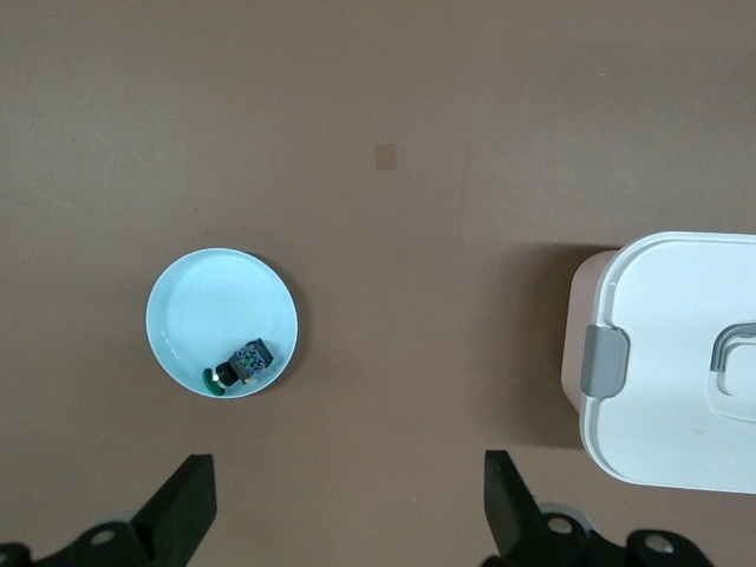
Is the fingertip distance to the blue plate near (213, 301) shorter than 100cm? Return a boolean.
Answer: true
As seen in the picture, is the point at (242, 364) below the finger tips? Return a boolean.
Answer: False.
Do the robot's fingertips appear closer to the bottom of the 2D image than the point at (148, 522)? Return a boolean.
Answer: False.
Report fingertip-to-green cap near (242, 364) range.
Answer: The green cap near (242, 364) is 41.0cm away.
